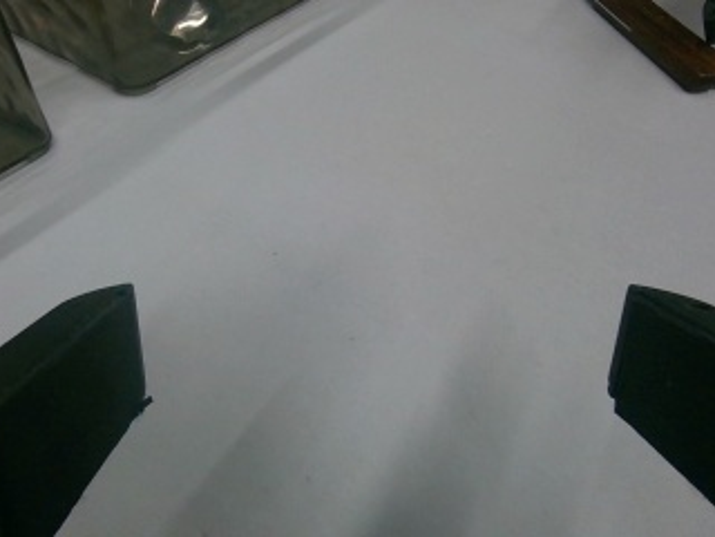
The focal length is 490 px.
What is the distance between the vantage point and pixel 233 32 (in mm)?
232

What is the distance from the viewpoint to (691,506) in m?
0.13

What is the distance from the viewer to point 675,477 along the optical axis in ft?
0.44

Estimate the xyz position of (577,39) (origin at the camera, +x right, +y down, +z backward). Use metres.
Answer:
(0.127, -0.133, -0.287)

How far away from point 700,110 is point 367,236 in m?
0.20

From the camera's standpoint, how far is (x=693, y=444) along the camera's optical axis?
0.07m

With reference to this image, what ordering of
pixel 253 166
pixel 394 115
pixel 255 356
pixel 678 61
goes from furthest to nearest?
pixel 678 61, pixel 394 115, pixel 253 166, pixel 255 356

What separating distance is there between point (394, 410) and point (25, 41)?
0.767 ft

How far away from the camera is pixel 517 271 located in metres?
0.17

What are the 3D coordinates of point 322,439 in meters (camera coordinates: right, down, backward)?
(-0.009, 0.045, -0.127)

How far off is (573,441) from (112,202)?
164mm

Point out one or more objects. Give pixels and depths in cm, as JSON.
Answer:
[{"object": "wooden handle", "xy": [673, 43], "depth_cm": 27.6}]

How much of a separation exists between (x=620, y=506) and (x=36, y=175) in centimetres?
21.0

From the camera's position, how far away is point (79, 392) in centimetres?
6.5

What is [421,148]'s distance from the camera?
0.677 ft

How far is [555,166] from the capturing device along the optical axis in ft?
0.69

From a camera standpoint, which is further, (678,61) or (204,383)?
(678,61)
